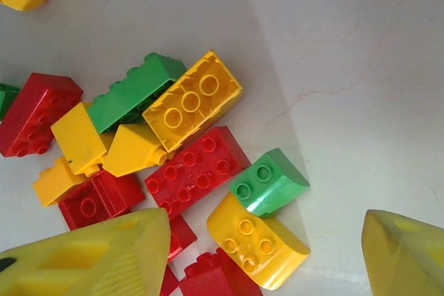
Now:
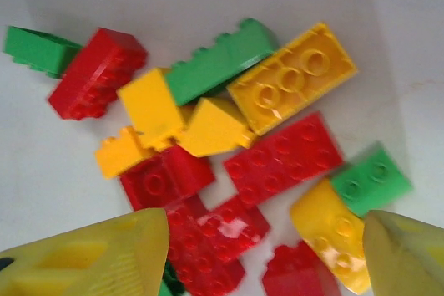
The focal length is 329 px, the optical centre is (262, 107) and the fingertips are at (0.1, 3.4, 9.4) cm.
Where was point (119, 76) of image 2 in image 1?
[54, 114]
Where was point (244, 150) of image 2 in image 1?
[160, 167]
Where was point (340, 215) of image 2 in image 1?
[243, 217]
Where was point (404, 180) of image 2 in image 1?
[293, 179]
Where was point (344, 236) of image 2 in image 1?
[248, 236]
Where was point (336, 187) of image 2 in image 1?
[234, 192]
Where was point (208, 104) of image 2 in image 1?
[124, 130]
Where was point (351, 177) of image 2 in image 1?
[243, 181]
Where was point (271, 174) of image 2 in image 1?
[183, 186]
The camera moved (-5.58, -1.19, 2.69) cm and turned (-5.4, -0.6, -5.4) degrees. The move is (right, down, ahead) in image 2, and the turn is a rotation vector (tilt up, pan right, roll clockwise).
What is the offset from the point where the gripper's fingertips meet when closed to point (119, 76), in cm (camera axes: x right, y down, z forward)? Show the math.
Match in image 1: (54, 114)
Lens distortion: small
Without the rotation = (54, 114) rotated by (5.4, 0.6, 5.4) degrees = (59, 64)
Parallax in x = 59 − 119 = -60 px
Pixels from centre = 59 − 262 = -203 px
Depth = (focal length × move right − pixels from centre × move ahead) ÷ parallax = (329 × (-5.58) − (-203) × 2.69) ÷ (-60) = (-1835.82 − (-546.07)) ÷ (-60) = -1289.75 ÷ (-60) = 21.5 cm
Right of the camera = (x − centre x) × depth ÷ focal length = (119 − 262) × 21.5 ÷ 329 = -9.3 cm
Down from the camera = (y − centre y) × depth ÷ focal length = (76 − 107) × 21.5 ÷ 329 = -2.0 cm
From the fingertips = (right, down, depth) − fingertips = (-9.3, -2.0, 21.5) − (0.1, 3.4, 9.4) = (-9.4, -5.4, 12.1) cm
If I closed now, would that point be between the fingertips? no
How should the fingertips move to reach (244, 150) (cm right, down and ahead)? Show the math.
Match in image 1: (160, 167)
Lens distortion: small
Without the rotation = (160, 167) rotated by (5.4, 0.6, 5.4) degrees = (161, 126)
Parallax in x = 161 − 244 = -83 px
Pixels from centre = 161 − 262 = -101 px
Depth = (focal length × move right − pixels from centre × move ahead) ÷ parallax = (329 × (-5.58) − (-101) × 2.69) ÷ (-83) = (-1835.82 − (-271.69)) ÷ (-83) = -1564.13 ÷ (-83) = 18.8 cm
Right of the camera = (x − centre x) × depth ÷ focal length = (244 − 262) × 18.8 ÷ 329 = -1.0 cm
Down from the camera = (y − centre y) × depth ÷ focal length = (150 − 107) × 18.8 ÷ 329 = 2.5 cm
From the fingertips = (right, down, depth) − fingertips = (-1.0, 2.5, 18.8) − (0.1, 3.4, 9.4) = (-1.1, -0.9, 9.4) cm
If I closed now, would that point be between the fingertips? no
